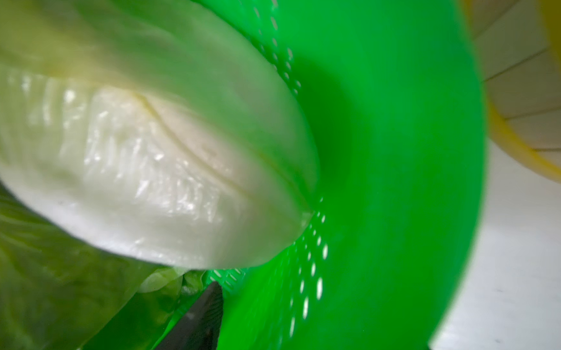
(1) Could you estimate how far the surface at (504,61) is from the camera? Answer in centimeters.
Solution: Roughly 7.8 cm.
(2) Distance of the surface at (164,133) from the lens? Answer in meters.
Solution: About 0.065 m.
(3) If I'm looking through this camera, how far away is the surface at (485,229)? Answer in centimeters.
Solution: The camera is 11.3 cm from the surface at (485,229).
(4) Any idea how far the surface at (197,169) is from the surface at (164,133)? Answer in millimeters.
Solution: Roughly 13 mm in a straight line.
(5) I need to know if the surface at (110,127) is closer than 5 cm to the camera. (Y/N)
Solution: N
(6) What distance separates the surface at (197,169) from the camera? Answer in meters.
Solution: 0.069 m or so.
